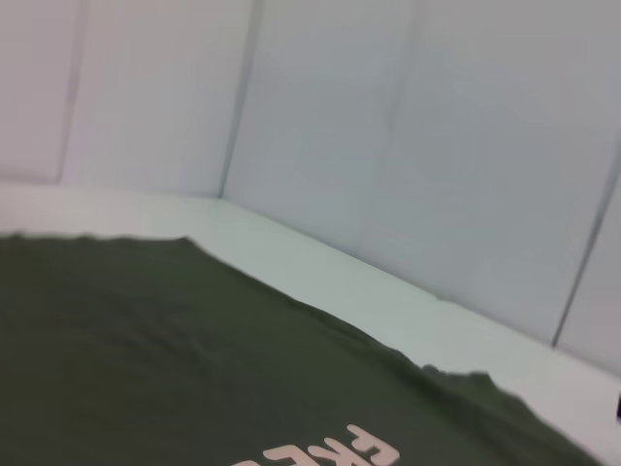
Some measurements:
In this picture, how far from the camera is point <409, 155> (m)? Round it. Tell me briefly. The distance from the camera to point <409, 155> is 1.02 meters.
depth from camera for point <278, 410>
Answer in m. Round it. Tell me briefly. The z-distance from the camera to point <278, 410> is 0.46 meters.
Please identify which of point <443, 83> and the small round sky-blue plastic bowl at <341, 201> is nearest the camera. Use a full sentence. I don't see any small round sky-blue plastic bowl in this image.
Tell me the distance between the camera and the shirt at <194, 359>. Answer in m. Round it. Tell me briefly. The shirt at <194, 359> is at a depth of 0.51 meters.
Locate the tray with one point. I can't see the tray here.
